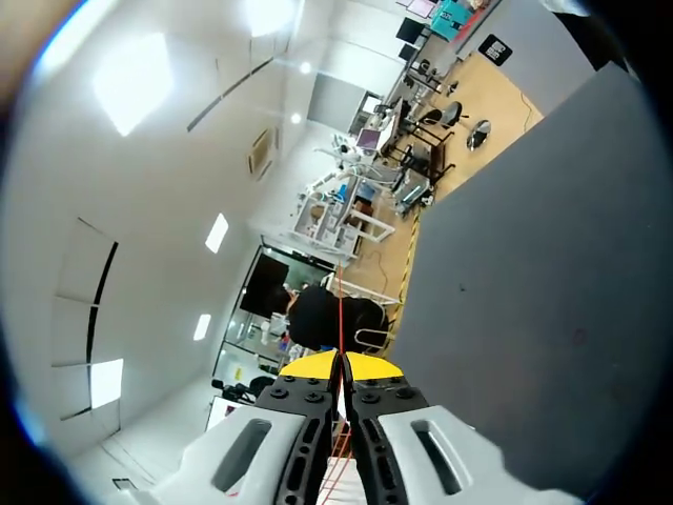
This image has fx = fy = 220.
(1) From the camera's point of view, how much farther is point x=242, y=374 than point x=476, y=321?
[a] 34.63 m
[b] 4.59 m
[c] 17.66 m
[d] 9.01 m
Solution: b
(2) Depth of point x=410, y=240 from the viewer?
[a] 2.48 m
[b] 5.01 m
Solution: a
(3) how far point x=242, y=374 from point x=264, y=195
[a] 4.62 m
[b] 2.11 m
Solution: a
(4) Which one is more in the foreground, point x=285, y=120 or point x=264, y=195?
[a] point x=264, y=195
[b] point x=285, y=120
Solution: b
